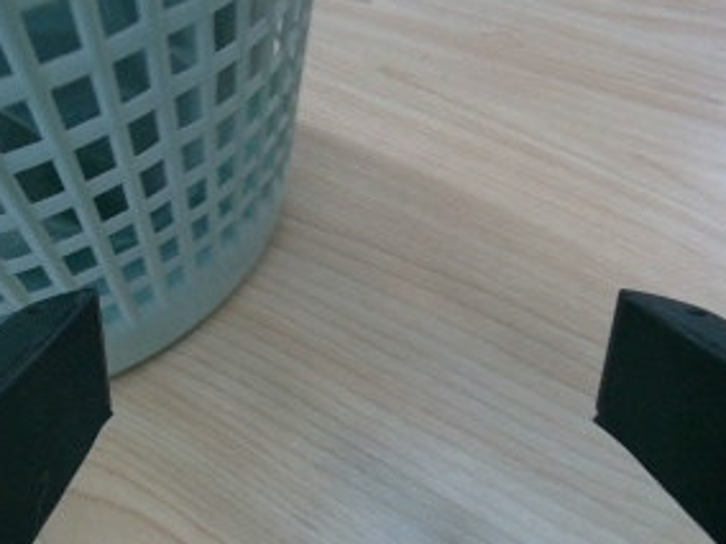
Is the point at (389, 496) at less than 7.5 cm from the camera? Answer yes or no. -> No
Tell me the distance from the viewpoint to the point at (67, 491). A rough figure will do. -> Around 14 cm
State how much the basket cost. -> I can't tell what the basket cost from a photo.
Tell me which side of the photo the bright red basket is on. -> The left, but it's pale blue-green, not red.
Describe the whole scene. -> A pale blue-green plastic basket with a grid of openings stands on a light wood-grain surface at the upper left. Two dark gripper fingers reach in from the lower left and right edges, and the surface between them is empty.
the depth at the basket near (19, 136)? A rough figure will do. -> Around 10 cm
